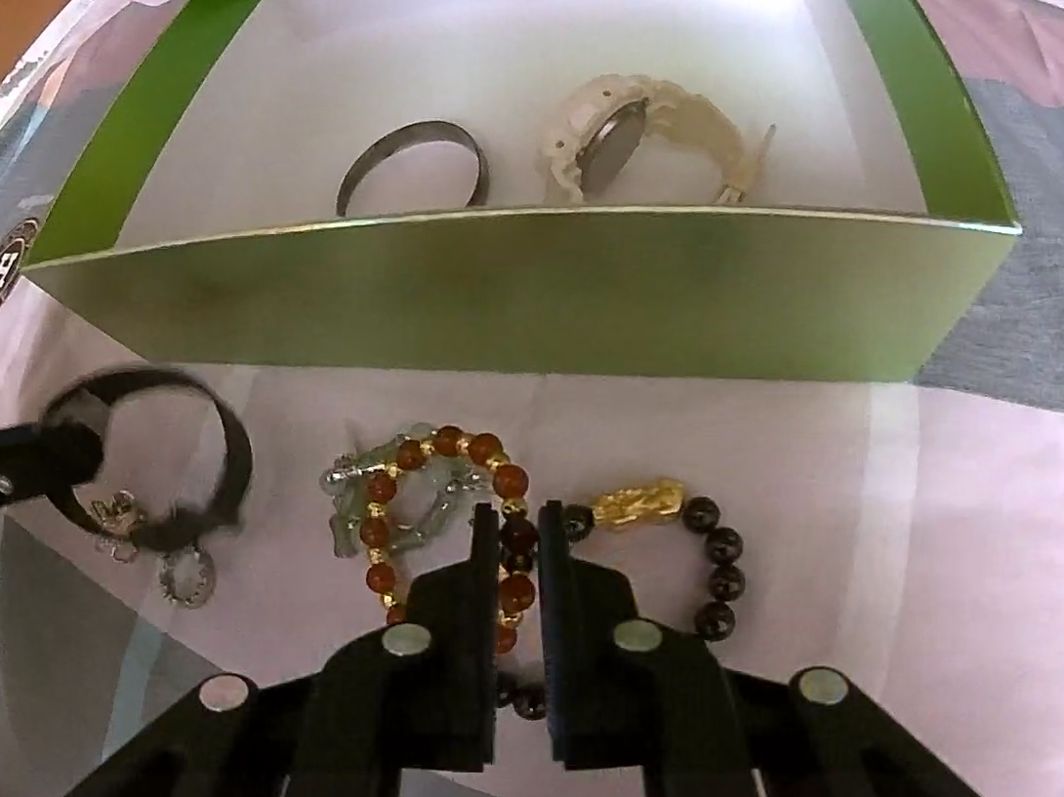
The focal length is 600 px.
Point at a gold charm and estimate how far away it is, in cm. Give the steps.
Location: (657, 502)
Edge pixels: (594, 517), (685, 494)
Span in pixels = √((685 − 594)² + (517 − 494)²) = 94 px
Real span ≈ 2.3 cm
Depth = focal length × real span / span in pixels = 600 × 2.3 / 94 = 14.7 cm
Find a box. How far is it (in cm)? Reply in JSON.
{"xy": [472, 1], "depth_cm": 25.0}
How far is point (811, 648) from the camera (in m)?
0.122
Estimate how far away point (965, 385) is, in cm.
13.6
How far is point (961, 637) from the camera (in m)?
0.111
